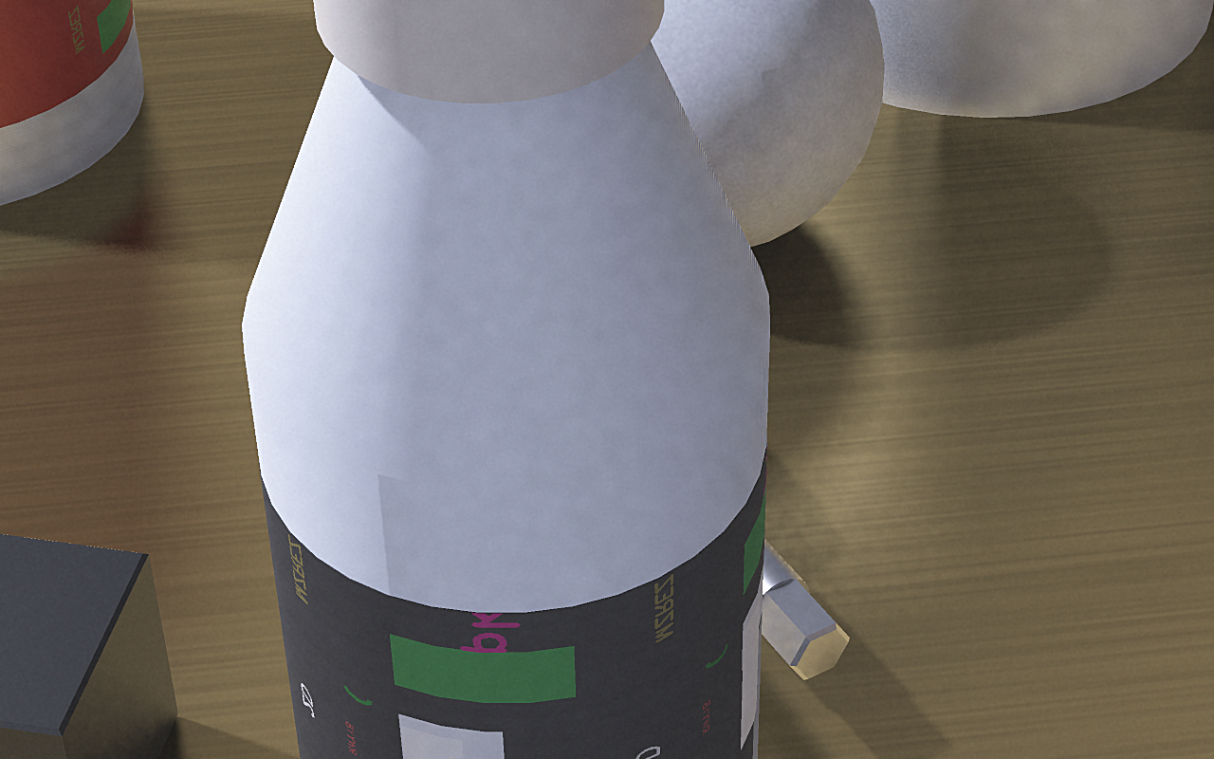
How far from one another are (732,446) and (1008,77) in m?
0.22

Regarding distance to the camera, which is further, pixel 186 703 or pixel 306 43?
pixel 306 43

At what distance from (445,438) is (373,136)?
0.088ft

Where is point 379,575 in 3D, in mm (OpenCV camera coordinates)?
(-21, 18, 239)

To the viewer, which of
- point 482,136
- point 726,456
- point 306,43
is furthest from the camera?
point 306,43

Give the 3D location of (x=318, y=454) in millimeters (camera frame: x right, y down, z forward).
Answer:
(-26, 7, 233)

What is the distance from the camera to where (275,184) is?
44.2 cm

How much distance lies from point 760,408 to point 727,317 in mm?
13

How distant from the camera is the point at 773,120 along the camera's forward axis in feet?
1.28

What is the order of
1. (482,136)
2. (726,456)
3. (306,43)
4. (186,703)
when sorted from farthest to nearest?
(306,43) > (186,703) > (726,456) > (482,136)

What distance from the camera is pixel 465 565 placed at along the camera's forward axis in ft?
0.77

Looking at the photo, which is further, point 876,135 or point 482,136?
point 876,135

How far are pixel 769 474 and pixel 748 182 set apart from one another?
4.5 centimetres

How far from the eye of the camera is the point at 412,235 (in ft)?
0.73

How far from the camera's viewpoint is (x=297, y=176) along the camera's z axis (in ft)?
0.77

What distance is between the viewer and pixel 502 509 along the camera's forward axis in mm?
229

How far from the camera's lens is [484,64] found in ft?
0.69

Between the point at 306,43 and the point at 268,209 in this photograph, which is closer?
the point at 268,209

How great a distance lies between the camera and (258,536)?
37.8cm

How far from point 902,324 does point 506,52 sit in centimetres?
20.9

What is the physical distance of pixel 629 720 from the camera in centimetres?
25.1

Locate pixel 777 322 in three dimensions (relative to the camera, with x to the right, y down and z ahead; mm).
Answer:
(27, -9, 412)

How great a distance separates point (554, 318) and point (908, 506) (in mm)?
166
